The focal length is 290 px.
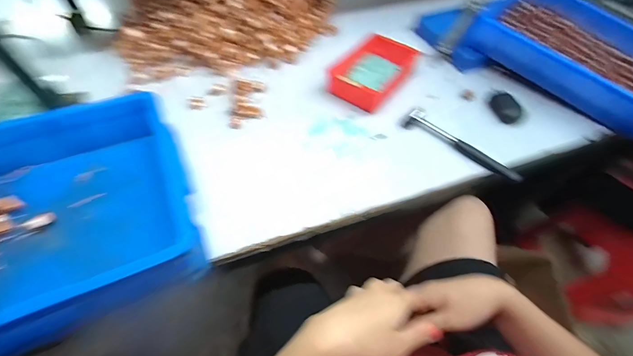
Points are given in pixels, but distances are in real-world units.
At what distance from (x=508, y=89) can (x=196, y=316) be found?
111.5 centimetres

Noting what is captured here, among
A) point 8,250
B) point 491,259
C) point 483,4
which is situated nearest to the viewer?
point 8,250

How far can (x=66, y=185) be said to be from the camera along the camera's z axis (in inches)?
19.20

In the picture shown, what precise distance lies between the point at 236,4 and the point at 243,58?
117mm

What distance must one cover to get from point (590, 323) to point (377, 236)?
843mm

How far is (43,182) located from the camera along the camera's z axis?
1.619 feet

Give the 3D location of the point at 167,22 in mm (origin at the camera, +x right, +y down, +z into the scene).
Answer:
(-344, -360, 686)

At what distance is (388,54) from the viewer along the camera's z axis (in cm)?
70.5

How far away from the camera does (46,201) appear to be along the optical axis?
465mm

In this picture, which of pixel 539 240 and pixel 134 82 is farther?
pixel 539 240

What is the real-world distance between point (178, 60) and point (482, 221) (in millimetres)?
754

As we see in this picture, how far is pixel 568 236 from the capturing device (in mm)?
1231

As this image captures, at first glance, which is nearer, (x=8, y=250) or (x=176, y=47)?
(x=8, y=250)

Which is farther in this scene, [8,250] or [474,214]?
[474,214]

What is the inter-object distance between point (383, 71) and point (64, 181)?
65.6 centimetres

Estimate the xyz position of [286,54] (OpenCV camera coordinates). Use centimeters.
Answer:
(-7.2, -30.5, 72.8)

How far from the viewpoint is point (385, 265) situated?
75.1cm

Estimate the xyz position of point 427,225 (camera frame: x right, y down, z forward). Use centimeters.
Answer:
(22.7, 9.7, 59.4)

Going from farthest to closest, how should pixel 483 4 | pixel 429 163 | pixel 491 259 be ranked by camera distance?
pixel 483 4 → pixel 429 163 → pixel 491 259

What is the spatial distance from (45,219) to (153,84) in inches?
13.95

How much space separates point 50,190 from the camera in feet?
1.578

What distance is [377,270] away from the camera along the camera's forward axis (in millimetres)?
766

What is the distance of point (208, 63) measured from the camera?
689 mm
